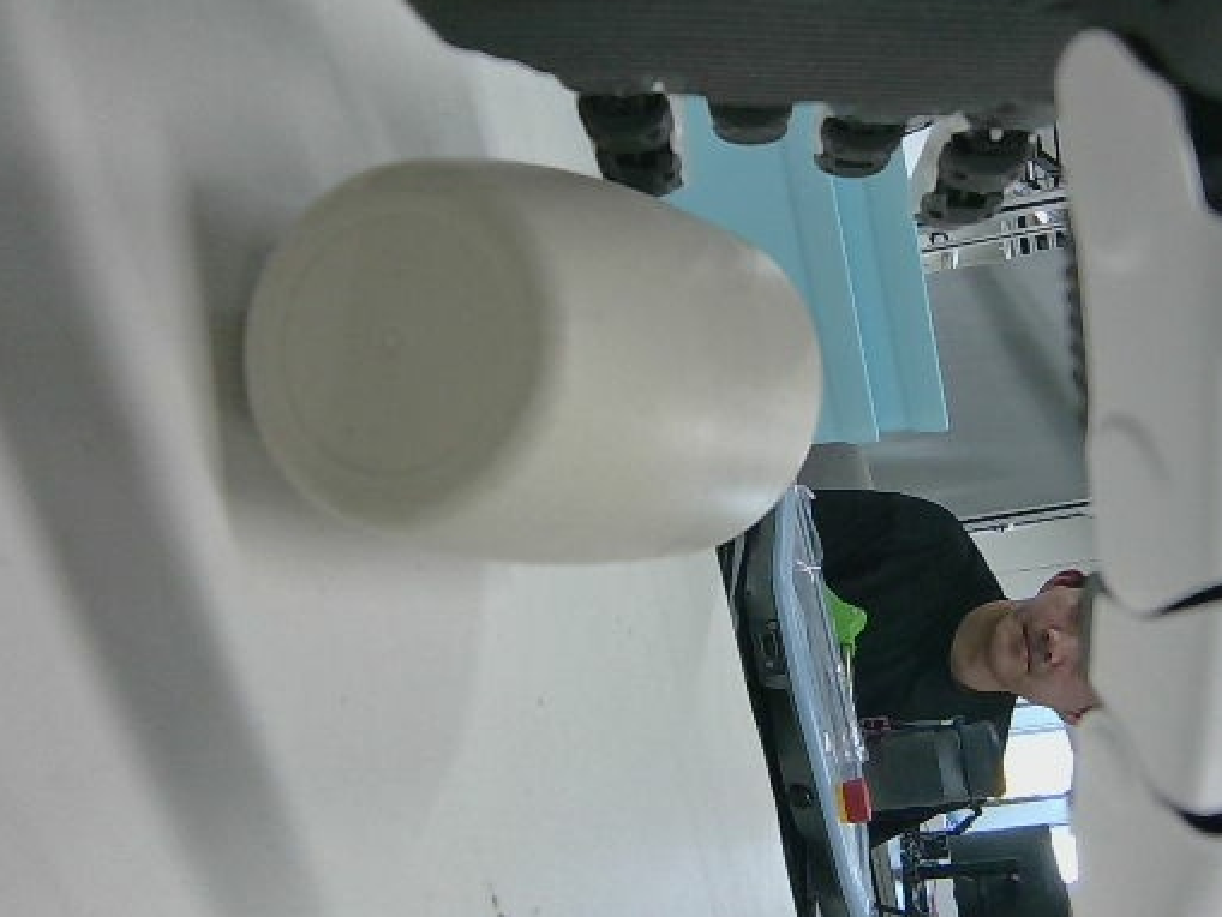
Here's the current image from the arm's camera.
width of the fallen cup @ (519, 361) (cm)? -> 5.6
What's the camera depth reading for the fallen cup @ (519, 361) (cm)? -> 13.7
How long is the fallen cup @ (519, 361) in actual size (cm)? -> 9.5
